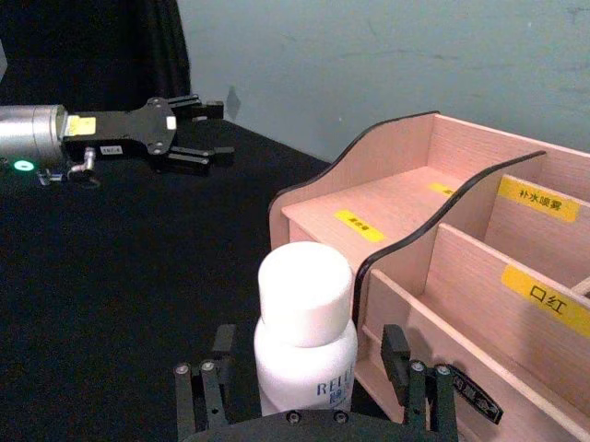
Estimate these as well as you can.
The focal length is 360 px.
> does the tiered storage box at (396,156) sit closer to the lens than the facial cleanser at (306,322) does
no
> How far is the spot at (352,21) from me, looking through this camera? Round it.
Close to 48 centimeters.
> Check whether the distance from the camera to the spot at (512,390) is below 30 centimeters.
yes
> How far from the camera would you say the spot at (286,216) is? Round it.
I'd estimate 31 centimeters.
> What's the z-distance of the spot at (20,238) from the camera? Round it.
The camera is 43 centimeters from the spot at (20,238).
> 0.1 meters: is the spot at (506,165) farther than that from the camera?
yes
